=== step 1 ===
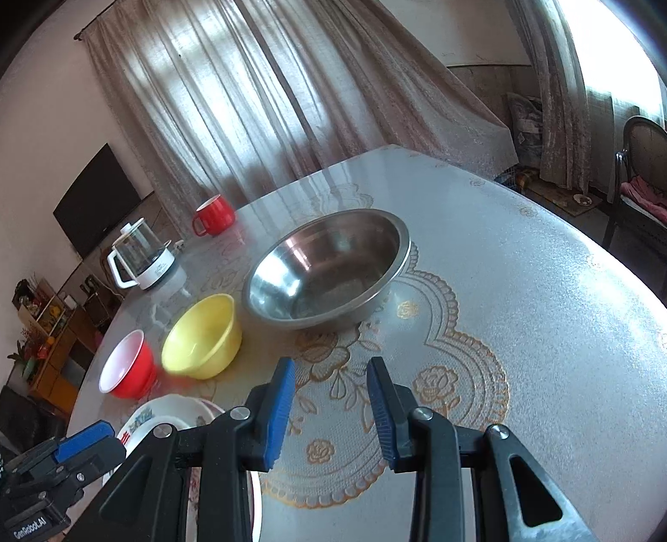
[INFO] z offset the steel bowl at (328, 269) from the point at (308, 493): 0.171 meters
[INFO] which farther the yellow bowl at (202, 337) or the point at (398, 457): the yellow bowl at (202, 337)
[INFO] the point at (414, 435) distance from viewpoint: 0.067 meters
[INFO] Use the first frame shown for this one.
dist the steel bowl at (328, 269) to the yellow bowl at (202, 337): 0.185 meters
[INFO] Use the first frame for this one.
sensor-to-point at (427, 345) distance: 0.198 meters
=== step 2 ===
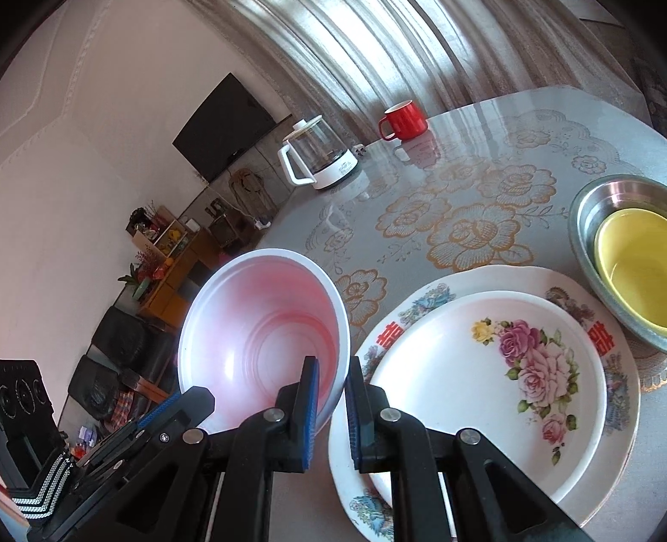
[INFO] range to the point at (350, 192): 0.533 meters
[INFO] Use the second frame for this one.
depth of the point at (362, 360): 0.180 meters
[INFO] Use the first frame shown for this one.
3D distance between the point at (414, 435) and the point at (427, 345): 0.141 meters
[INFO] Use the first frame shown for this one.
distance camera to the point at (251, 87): 1.331 meters
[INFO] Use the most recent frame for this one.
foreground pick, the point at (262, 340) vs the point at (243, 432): the point at (243, 432)
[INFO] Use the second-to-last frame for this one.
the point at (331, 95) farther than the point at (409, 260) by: 1.117 meters
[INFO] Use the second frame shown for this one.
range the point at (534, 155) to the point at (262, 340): 0.422 meters
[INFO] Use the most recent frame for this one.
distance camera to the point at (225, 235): 2.594 meters
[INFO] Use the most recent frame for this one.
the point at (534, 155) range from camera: 0.273 meters
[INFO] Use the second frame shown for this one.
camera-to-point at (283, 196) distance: 2.312 meters
